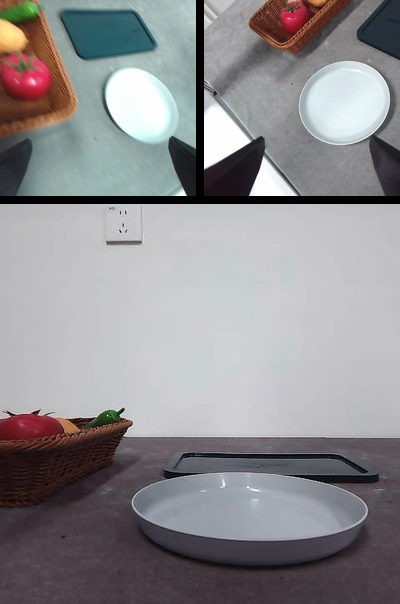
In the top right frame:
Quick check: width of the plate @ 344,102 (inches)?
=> Around 7.3in across.
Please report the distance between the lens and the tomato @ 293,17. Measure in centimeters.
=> 46.2cm from the camera.
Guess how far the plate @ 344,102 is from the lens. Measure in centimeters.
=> 38.4cm or so.
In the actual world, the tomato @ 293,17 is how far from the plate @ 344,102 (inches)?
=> Looks like 9.9in.
